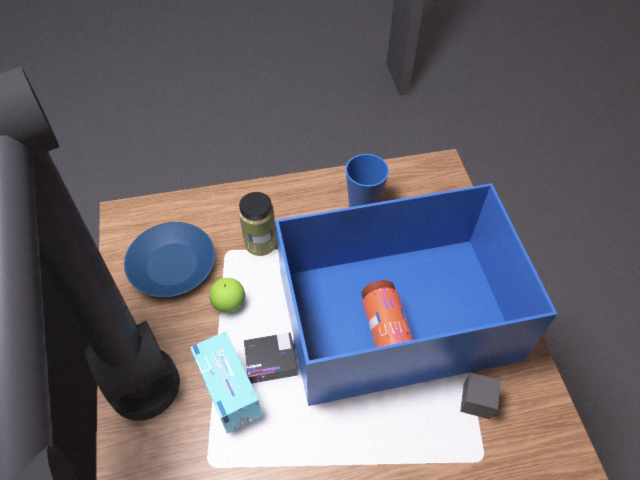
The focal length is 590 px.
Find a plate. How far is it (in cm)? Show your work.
Pixel: (169, 259)
Edge pixels: (124, 259), (214, 259)
Size in the image = 214 - 124 = 90 px
Actual size ≈ 16.8 cm
Distance from the camera = focal length × actual size / size in the image = 590 × 16.8 / 90 = 110.1 cm
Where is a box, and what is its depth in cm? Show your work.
Pixel: (270, 358)
Edge pixels: (266, 336), (274, 379)
Size in the image = √((274 - 266)² + (379 - 336)²) = 44 px
Actual size ≈ 7.4 cm
Distance from the camera = focal length × actual size / size in the image = 590 × 7.4 / 44 = 99.2 cm
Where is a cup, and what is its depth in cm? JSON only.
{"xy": [365, 174], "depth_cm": 117.5}
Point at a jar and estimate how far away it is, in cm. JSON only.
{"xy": [258, 223], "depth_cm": 104.9}
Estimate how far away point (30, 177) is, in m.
0.607
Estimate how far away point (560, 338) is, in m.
1.706
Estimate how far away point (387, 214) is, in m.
1.024
